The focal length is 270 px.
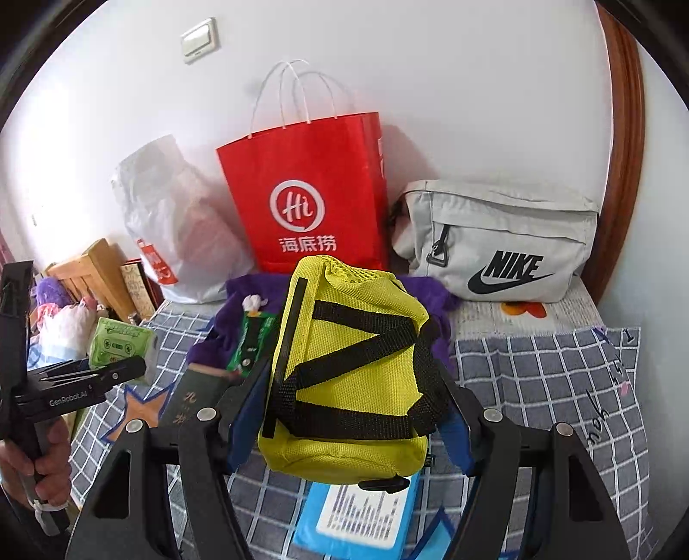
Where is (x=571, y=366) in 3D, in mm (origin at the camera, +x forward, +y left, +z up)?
(265, -310, -102)

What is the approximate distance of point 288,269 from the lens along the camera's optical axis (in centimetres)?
45.8

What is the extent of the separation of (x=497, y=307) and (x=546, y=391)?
0.16m

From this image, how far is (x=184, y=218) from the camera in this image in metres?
0.36

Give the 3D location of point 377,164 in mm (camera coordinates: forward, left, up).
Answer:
(356, -40, 189)

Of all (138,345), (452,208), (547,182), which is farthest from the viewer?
(547,182)

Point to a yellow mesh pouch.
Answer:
(349, 370)

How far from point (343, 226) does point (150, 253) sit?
339mm

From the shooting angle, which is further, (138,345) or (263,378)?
(138,345)

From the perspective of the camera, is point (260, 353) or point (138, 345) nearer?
point (138, 345)

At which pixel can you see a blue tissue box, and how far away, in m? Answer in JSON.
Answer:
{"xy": [361, 517], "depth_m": 0.155}

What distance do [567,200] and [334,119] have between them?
36.2cm

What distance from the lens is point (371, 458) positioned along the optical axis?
82mm

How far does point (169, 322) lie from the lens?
0.45m

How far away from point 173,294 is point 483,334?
57.3 centimetres

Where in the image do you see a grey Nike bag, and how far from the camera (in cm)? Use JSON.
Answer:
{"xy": [499, 245], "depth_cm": 32.4}

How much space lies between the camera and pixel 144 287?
70.5cm

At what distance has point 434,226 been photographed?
36.1cm

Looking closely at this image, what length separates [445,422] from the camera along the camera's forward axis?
0.08 meters

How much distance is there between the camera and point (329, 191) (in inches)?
13.54
